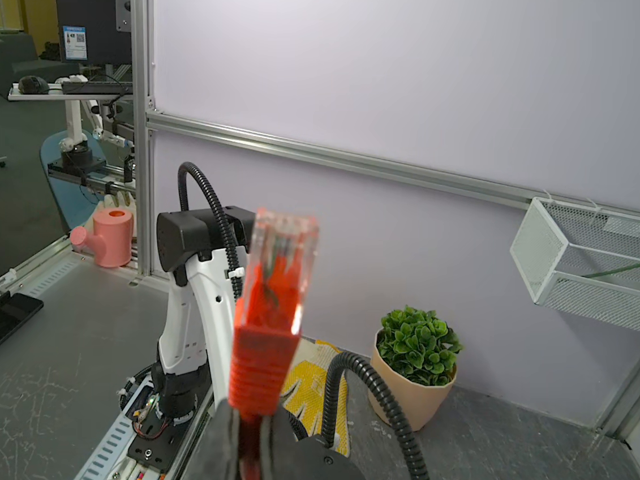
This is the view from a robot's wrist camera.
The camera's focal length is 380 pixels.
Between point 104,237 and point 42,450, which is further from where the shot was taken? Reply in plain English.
I'd go with point 104,237.
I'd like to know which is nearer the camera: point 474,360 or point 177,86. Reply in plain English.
Point 177,86 is nearer the lens.
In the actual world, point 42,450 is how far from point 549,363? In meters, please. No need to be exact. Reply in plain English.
Best guess: 0.91 m.
